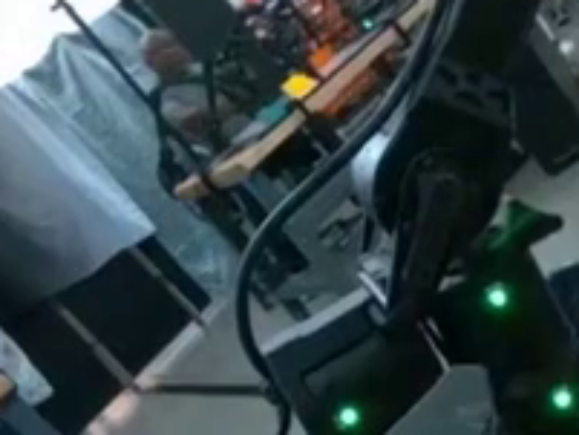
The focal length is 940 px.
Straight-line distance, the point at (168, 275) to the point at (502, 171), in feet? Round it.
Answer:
Around 16 feet
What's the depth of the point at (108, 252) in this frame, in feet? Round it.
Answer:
Around 16 feet
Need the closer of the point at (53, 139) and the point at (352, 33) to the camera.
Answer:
The point at (352, 33)
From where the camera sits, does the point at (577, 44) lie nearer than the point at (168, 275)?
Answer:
Yes
